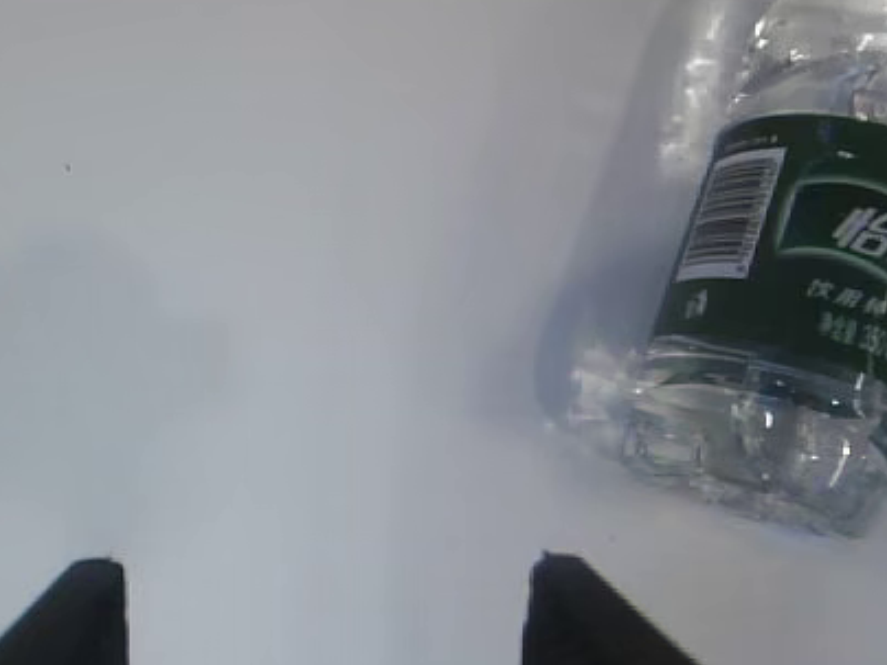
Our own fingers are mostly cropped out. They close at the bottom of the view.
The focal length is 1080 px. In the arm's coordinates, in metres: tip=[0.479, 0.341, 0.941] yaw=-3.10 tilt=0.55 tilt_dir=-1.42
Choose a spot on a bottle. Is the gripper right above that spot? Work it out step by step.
Bottle: pixel (782, 372)
Spot straight below the gripper: (358, 585)
Error right in the image ≈ 0.090 m
Error up in the image ≈ 0.047 m
Image right, in the arm's axes = (cos(yaw), sin(yaw)) = (cos(-3.10), sin(-3.10)) = (-0.999, -0.042)
Image up, in the arm's axes = (-sin(yaw), cos(yaw)) = (0.042, -0.999)
Move = error right × image right + error up × image up = 0.090 × (-0.999, -0.042) + 0.047 × (0.042, -0.999) = (-0.088, -0.051) m
Target = tip + move = (0.479, 0.341) + (-0.088, -0.051) = (0.391, 0.290) m
Length of the move = √((-0.088)² + (-0.051)²) = 0.102 m
Lined up (within 0.02 m)? 0.102 ≥ 0.02, so no
